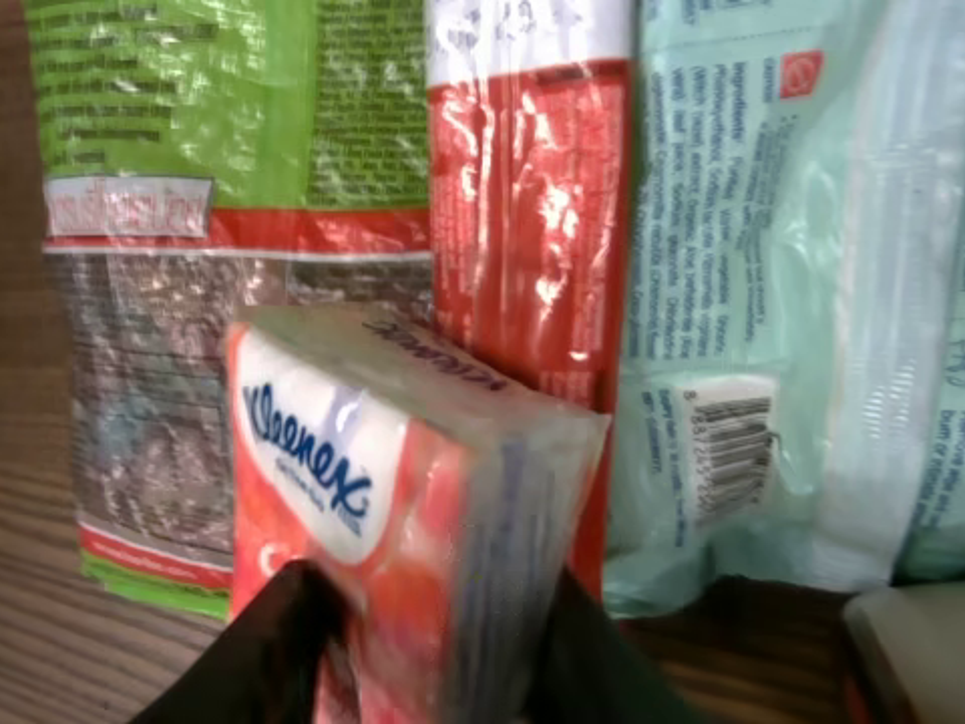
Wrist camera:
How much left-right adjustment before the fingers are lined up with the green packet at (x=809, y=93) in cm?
5.0 cm right to line up with the green packet at (x=809, y=93).
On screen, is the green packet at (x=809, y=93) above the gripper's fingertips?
Yes.
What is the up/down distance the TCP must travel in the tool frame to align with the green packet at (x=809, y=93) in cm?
6.7 cm up.
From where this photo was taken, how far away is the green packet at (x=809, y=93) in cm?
Estimated at 8.2 cm.
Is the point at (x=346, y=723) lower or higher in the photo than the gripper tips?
In the photo, the point at (x=346, y=723) appears lower than the gripper tips.
